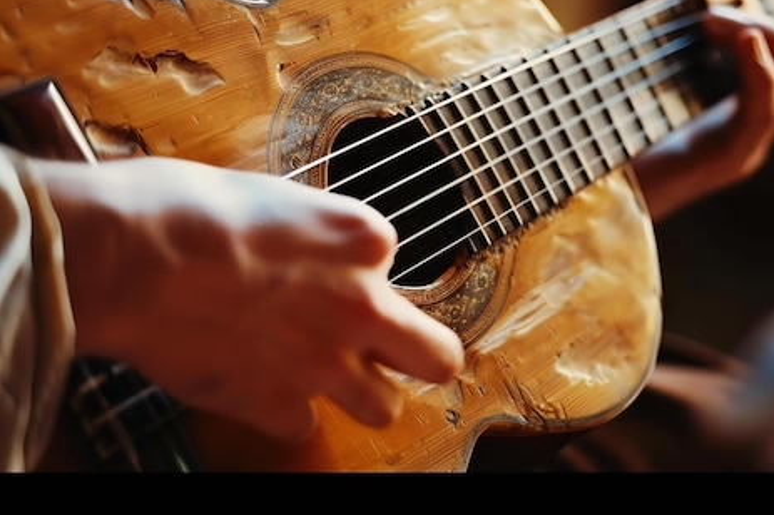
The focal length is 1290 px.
closer one? the guitar neck near (607, 91) / the guitar soundhole near (405, 193)
=> guitar soundhole
How long is the guitar soundhole near (405, 193), as best you can tell (cm)?
=> 9.9
